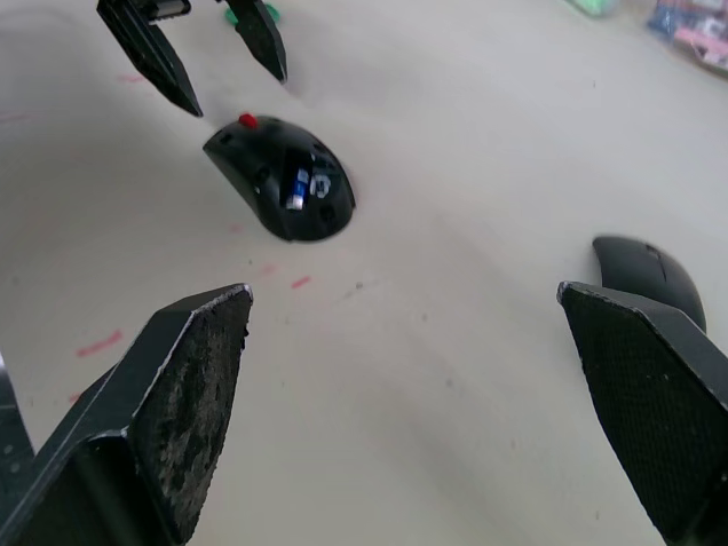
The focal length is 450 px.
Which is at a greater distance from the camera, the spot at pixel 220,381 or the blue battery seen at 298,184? Looks like the blue battery seen at 298,184.
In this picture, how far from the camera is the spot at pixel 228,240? Depth: 25.2 centimeters.
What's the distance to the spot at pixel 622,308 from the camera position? The depth is 7.8 centimeters.
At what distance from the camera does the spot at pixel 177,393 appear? Its depth is about 6.5 centimeters.
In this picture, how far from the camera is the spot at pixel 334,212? Close to 25.2 centimeters.
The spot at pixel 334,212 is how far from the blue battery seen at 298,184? Looks like 2.5 centimeters.
